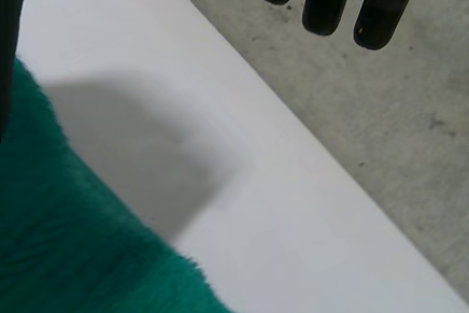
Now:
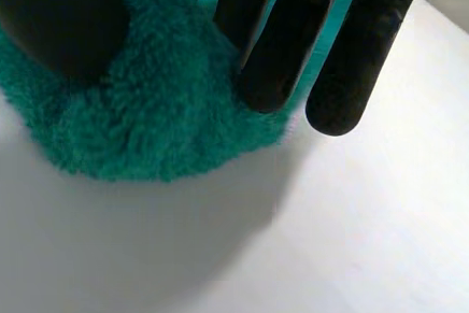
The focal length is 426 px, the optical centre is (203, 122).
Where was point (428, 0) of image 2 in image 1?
[249, 62]
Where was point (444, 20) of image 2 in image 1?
[262, 87]
